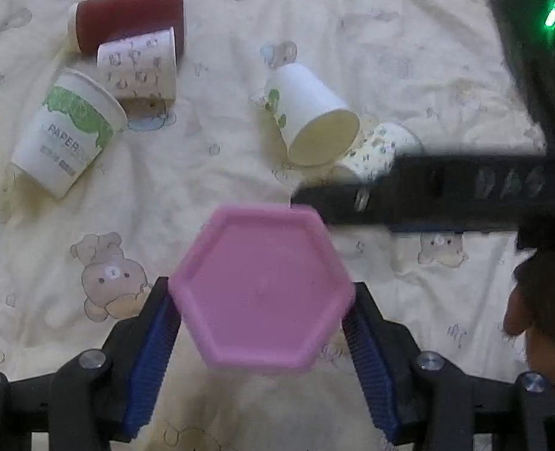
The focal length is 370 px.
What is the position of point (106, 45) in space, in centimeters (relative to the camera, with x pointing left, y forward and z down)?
(15.7, 28.5, -16.3)

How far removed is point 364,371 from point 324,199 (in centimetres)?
6.8

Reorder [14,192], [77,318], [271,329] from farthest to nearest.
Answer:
1. [14,192]
2. [77,318]
3. [271,329]

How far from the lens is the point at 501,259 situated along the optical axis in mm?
333

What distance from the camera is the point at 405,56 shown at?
0.479 m

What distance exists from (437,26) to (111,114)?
1.994 feet

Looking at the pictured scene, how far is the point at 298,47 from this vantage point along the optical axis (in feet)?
1.379

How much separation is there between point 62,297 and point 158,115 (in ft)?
0.635

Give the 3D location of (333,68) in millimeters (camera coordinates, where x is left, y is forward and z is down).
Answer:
(-69, 413, -187)

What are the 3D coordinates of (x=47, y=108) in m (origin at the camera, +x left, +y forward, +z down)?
(0.170, 0.225, -0.084)

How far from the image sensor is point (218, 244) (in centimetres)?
10.8

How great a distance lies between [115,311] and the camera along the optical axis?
9.03 inches

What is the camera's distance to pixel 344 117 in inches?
11.99

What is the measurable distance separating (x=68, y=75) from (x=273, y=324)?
247 mm

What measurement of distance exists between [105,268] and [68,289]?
3.1 centimetres

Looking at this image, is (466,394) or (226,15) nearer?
(466,394)

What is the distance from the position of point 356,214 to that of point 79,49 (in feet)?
1.172

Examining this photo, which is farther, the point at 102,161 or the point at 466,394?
the point at 102,161

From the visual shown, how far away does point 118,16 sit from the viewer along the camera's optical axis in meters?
0.307

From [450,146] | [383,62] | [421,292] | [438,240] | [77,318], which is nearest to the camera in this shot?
[77,318]

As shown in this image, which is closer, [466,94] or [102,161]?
[102,161]

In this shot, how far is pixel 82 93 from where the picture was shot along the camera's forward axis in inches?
9.08

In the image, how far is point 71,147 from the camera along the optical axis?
0.234m
